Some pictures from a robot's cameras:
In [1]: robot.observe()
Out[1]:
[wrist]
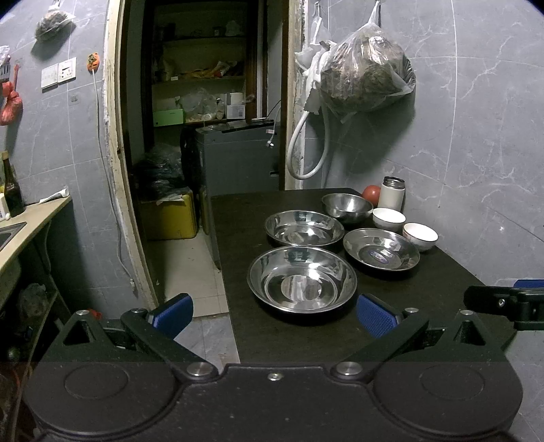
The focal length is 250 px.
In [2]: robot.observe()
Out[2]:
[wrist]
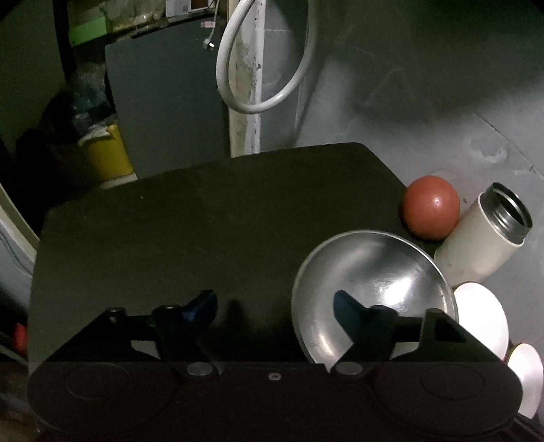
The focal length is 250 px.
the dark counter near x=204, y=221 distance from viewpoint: 24.8 centimetres
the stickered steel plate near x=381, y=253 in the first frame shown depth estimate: 49.0 centimetres
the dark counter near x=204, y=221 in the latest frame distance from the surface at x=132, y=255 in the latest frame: 8.1 centimetres
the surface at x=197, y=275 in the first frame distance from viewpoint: 158.1 centimetres
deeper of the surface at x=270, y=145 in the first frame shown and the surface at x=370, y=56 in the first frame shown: the surface at x=270, y=145 in the first frame shown
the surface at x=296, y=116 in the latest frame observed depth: 55.3 centimetres
